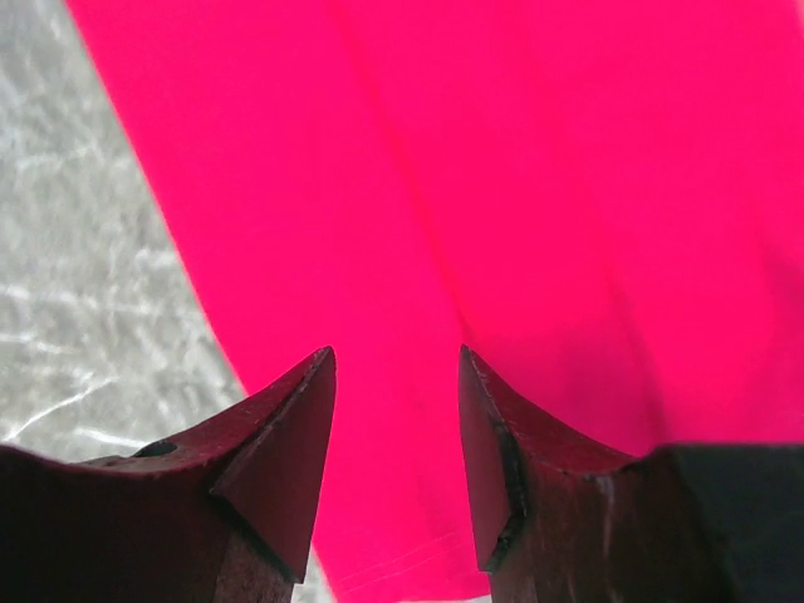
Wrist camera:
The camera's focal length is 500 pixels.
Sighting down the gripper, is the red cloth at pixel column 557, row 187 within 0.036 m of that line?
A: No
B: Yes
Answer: A
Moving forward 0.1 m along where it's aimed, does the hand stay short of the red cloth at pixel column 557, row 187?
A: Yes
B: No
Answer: B
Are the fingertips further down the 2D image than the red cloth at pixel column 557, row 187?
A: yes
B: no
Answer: A
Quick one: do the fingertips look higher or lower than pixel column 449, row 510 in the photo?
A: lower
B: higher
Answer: B
